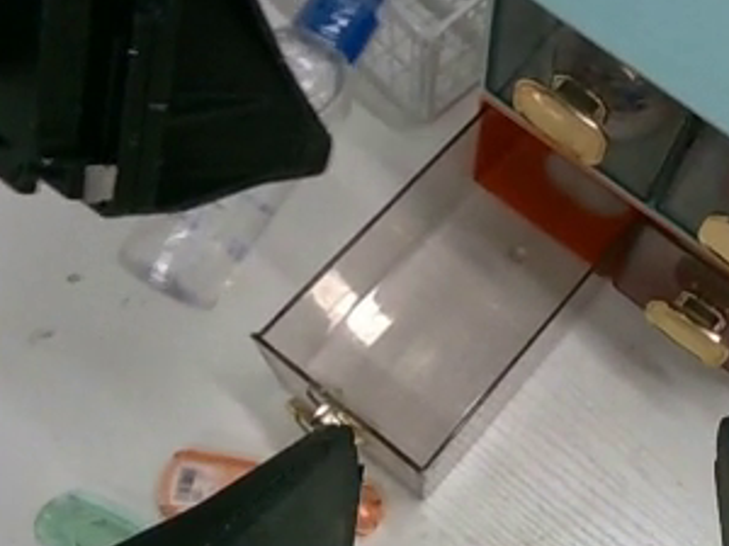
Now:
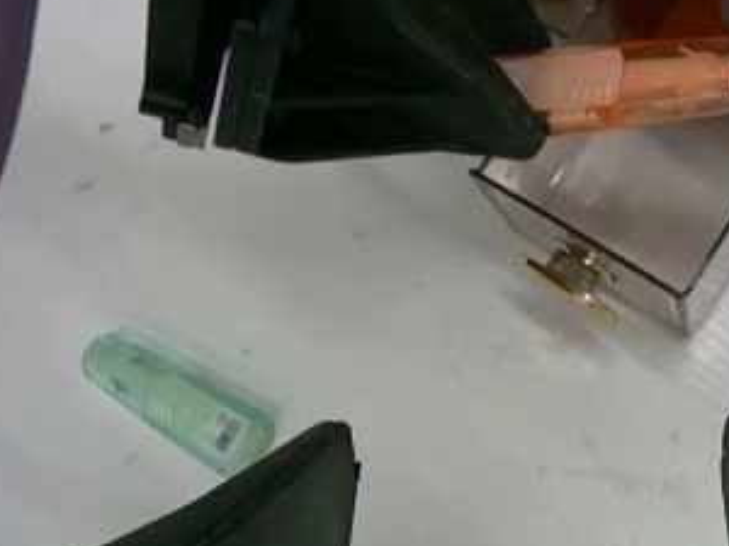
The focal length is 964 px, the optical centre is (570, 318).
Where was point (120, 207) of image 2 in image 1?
[86, 360]
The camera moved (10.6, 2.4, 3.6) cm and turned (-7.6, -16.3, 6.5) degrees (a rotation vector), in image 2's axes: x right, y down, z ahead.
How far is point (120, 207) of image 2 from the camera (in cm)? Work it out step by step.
Same point in image 1: (86, 360)
Lens distortion: small
Without the rotation = (86, 360) rotated by (7.6, 16.3, -6.5) degrees = (394, 268)
Parallax in x = 394 - 120 = 274 px
Pixels from centre = 394 - 570 = -176 px
Depth = (focal length · move right - pixels from centre · move ahead) / parallax = (964 · 10.6 - (-176) · 3.6) / 274 = (10218.4 - (-633.6)) / 274 = 10852 / 274 = 39.6 cm
